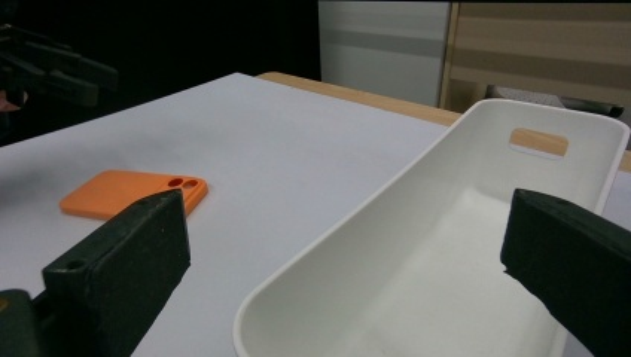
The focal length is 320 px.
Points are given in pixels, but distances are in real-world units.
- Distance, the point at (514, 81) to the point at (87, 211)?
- Approx. 1.469 m.
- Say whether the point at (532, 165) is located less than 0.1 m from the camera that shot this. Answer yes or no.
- No.
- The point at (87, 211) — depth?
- Approx. 0.330 m.
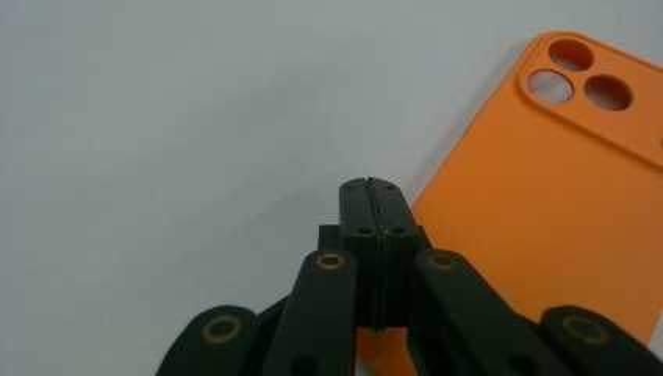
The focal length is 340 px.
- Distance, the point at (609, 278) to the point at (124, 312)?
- Approx. 0.150 m.
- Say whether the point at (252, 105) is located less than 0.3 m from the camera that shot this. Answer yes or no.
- Yes.
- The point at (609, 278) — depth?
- Approx. 0.093 m.
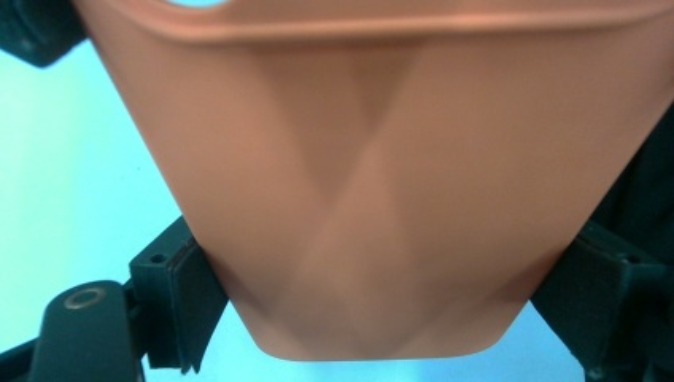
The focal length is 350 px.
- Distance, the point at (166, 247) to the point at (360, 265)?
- Approx. 0.037 m.
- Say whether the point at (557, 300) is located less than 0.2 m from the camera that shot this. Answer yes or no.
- Yes.
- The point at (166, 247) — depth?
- Approx. 0.065 m.
